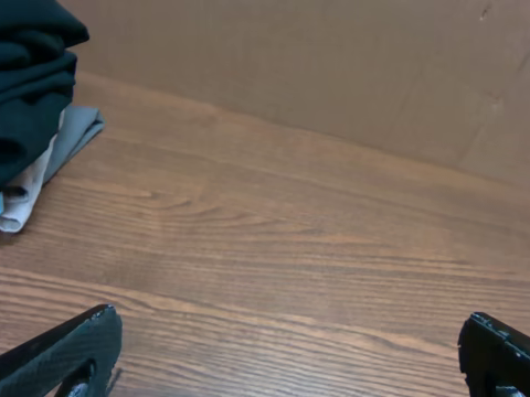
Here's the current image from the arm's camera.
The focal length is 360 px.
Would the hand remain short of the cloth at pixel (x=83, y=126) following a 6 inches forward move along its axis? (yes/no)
yes
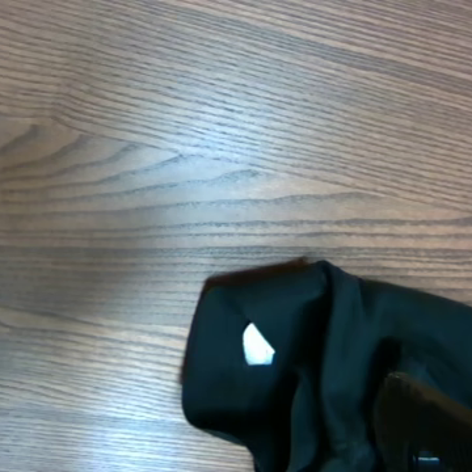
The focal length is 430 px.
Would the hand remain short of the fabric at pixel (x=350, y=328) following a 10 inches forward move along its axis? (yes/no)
no
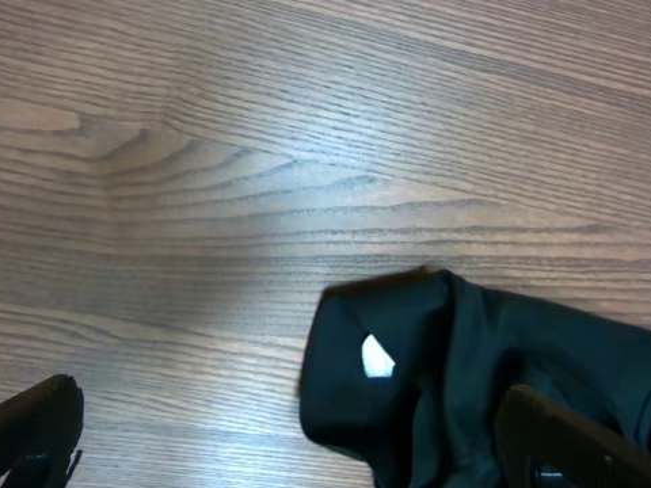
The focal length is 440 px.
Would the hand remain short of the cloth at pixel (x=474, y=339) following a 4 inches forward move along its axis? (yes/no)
yes
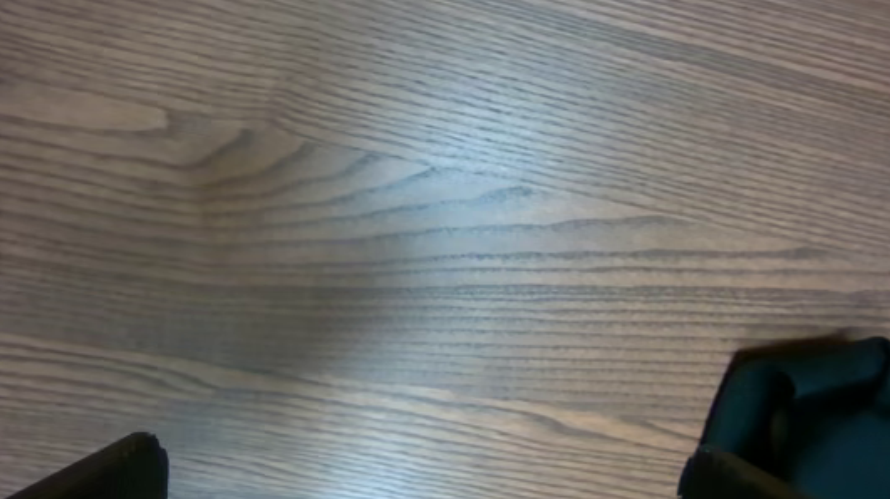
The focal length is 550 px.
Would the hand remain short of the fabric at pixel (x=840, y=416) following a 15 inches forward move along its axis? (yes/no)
no
